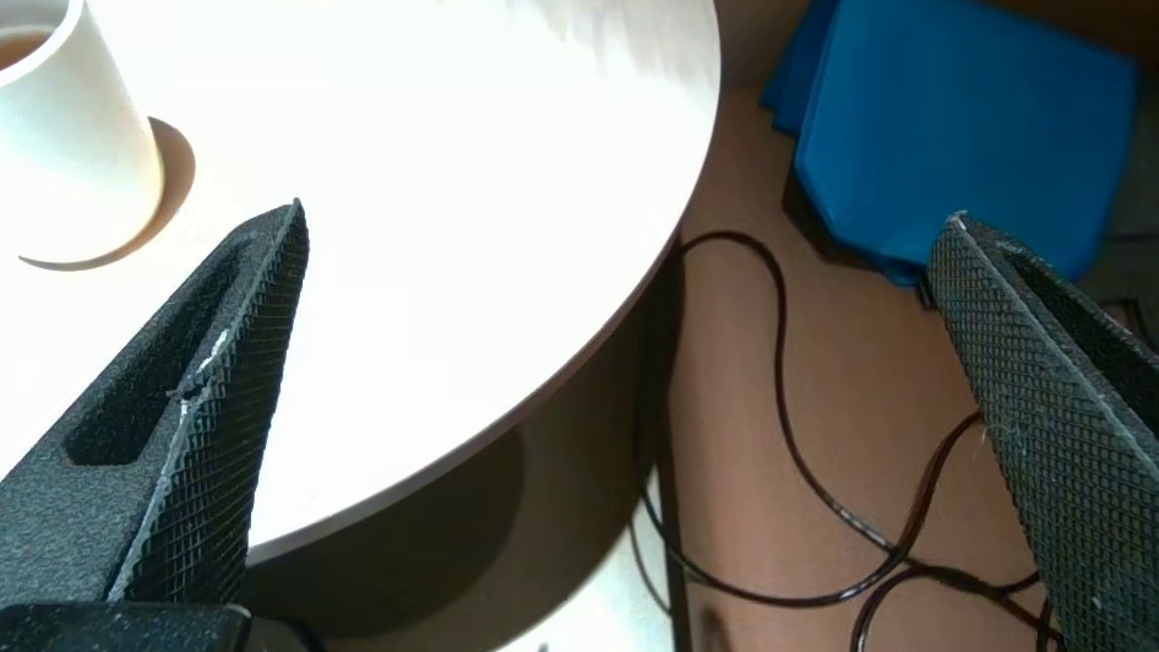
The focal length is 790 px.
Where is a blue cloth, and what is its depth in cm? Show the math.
Position in the image: (956, 112)
Edge pixels: (770, 81), (1109, 204)
Size in pixels = √((1109 − 770)² + (204 − 81)²) = 361 px
Actual size ≈ 31.3 cm
Depth = focal length × actual size ÷ size in pixels = 790 × 31.3 ÷ 361 = 68.5 cm
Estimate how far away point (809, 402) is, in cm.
62.7
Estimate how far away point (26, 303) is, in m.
0.302
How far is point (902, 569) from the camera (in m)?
0.565
